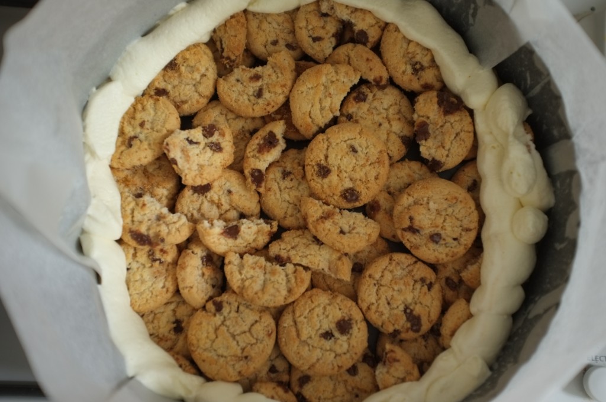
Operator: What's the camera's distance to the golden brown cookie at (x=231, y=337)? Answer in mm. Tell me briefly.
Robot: Measured from the camera, the golden brown cookie at (x=231, y=337) is 393 mm away.
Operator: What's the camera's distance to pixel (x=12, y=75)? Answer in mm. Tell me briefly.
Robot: Measured from the camera, pixel (x=12, y=75) is 342 mm away.
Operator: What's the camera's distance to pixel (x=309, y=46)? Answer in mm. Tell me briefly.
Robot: Measured from the camera, pixel (x=309, y=46) is 419 mm away.
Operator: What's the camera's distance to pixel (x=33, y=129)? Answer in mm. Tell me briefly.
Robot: Measured from the camera, pixel (x=33, y=129) is 348 mm away.
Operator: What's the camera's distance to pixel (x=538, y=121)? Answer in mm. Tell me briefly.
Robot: Measured from the camera, pixel (x=538, y=121) is 392 mm away.
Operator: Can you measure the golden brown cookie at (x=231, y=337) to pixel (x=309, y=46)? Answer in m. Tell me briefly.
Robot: The golden brown cookie at (x=231, y=337) and pixel (x=309, y=46) are 0.161 m apart.
